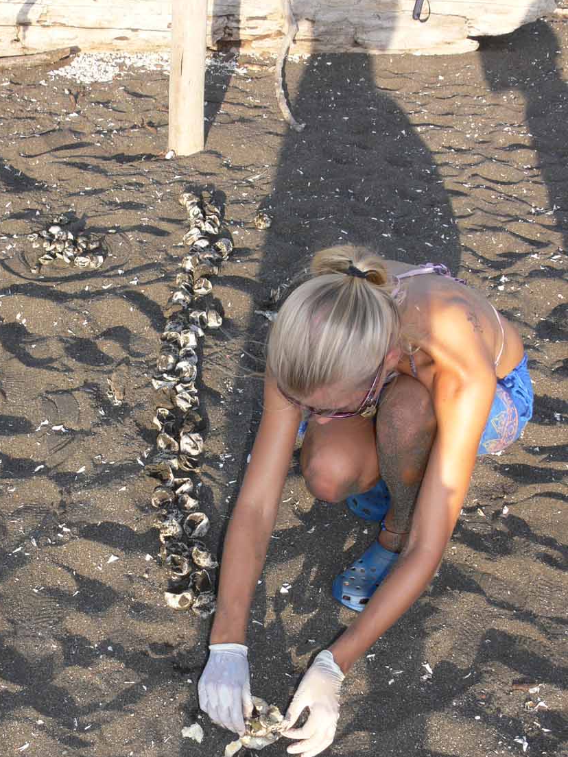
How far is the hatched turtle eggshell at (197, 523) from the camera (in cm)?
278.5
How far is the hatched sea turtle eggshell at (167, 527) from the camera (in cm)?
273.6
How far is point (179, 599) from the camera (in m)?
2.559
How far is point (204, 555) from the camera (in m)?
2.662
